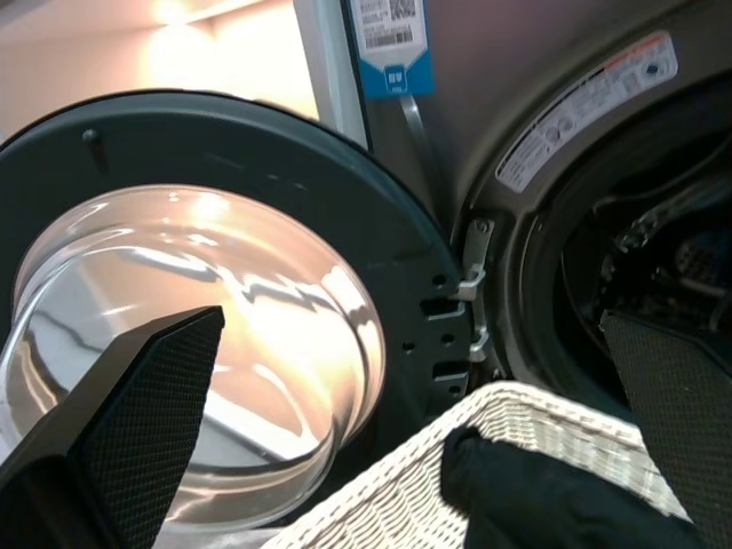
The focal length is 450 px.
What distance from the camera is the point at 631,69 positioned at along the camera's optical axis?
0.781 feet

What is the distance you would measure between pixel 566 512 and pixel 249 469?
218 millimetres

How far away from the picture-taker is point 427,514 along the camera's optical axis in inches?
13.51

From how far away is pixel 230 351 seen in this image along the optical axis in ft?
0.99

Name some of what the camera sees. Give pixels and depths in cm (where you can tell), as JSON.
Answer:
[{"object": "glass bowl", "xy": [269, 332]}, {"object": "blue sticker", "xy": [395, 52], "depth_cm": 30.0}]

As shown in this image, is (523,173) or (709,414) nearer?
(709,414)

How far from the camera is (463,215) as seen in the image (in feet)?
1.15

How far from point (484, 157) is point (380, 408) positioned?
0.22 meters

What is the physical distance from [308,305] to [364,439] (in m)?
0.16

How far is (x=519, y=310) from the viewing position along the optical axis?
369 millimetres

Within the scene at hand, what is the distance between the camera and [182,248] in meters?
0.29

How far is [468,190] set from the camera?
33.4cm

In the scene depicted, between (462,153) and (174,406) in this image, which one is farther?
(462,153)

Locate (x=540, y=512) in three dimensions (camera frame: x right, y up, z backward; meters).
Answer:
(0.117, -0.156, -0.295)

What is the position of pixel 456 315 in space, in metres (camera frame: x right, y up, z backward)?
(0.072, -0.027, -0.350)

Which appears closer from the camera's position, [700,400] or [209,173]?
[700,400]

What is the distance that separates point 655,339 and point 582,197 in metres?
0.23

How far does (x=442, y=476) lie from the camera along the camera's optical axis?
35.0 centimetres
